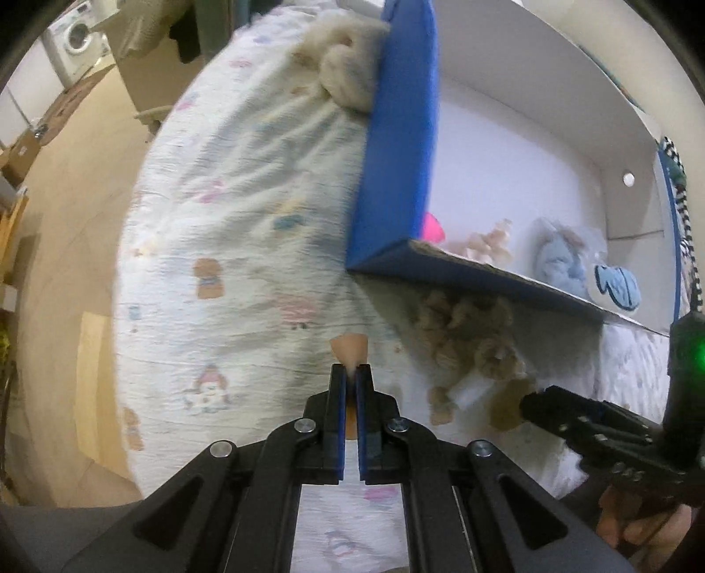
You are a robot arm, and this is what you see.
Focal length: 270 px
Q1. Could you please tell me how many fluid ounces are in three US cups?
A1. Three US cups equal 24 US fluid ounces.

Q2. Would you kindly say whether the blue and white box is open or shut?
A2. The box is open, with its inside visible.

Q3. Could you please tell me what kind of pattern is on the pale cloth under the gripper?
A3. Small printed cartoon-like figures

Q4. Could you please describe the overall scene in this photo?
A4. A black two-fingered gripper reaches over a surface covered with a pale printed cloth. An open box, blue on the outside and white inside, holds a few soft-looking items, and more fuzzy items lie on the cloth nearby. A tan floor and a white front-loading washing machine can be seen in the background, and a hand is visible at the lower right.

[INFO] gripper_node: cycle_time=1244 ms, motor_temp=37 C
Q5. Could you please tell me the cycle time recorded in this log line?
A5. 1244 ms

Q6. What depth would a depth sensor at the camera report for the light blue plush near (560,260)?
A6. 182 mm

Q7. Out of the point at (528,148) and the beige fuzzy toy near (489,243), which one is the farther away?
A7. the point at (528,148)

